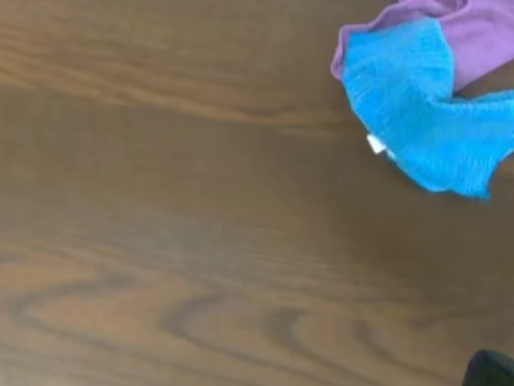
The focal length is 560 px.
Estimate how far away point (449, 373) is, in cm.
49.4
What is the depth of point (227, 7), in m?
0.646
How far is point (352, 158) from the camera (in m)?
0.575
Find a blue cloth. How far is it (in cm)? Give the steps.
Position in the image: (450, 137)
Opposite edges: (349, 51), (507, 153)
Apparent size = √((507 - 349)² + (153 - 51)²) = 188 px
True size ≈ 18.5 cm
Distance = focal length · true size / apparent size = 560 · 18.5 / 188 = 55.1 cm
